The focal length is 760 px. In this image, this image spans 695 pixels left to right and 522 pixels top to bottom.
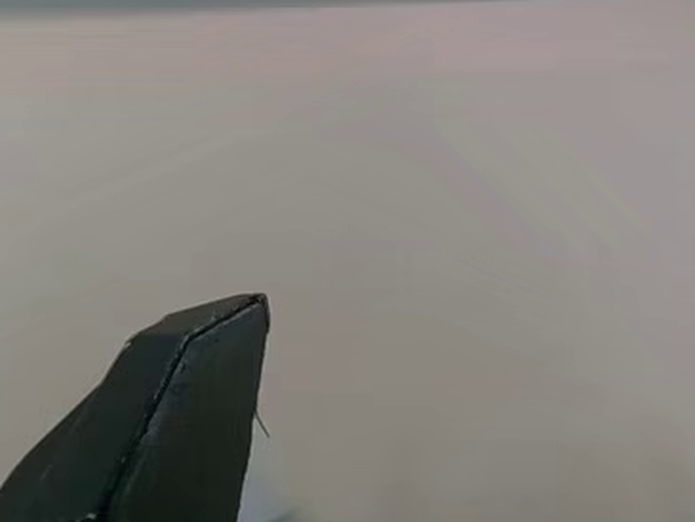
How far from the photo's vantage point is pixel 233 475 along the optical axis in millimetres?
88

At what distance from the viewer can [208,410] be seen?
0.268 feet

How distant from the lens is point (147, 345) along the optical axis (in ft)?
0.268

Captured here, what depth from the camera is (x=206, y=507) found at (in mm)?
79

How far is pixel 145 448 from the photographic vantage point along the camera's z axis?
6.8 centimetres

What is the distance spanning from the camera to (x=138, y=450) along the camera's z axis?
0.067m

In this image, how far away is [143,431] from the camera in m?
0.069
